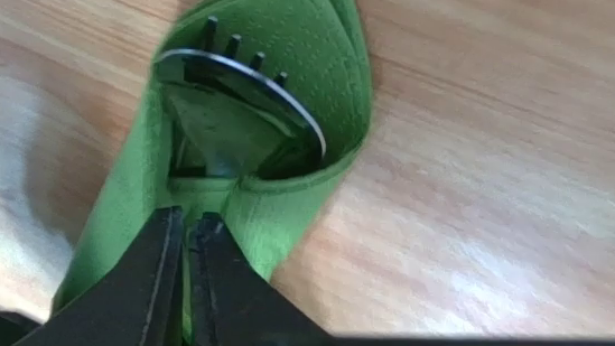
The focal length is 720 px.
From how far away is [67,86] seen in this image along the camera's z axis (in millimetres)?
175

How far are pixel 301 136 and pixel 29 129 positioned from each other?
0.296 feet

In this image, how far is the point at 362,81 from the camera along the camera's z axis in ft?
0.439

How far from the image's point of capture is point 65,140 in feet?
0.620

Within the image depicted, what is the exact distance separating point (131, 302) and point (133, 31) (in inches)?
3.09

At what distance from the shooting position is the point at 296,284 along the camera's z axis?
0.186 metres

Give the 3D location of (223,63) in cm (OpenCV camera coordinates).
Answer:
(-1.7, -2.1, 14.0)

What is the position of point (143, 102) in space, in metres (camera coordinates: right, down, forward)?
(-0.035, -0.015, 0.152)

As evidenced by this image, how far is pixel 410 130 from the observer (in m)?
0.140

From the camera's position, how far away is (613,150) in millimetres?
127

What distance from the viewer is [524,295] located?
155mm

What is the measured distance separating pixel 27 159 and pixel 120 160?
0.050m

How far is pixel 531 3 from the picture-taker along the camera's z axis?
0.116 m

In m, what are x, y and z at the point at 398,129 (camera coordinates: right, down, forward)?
(0.016, -0.008, 0.142)

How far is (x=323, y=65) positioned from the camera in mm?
135

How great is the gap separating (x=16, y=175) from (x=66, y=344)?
14.9 centimetres

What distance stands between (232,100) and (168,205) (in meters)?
0.029

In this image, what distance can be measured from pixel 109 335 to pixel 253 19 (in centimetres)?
7.2
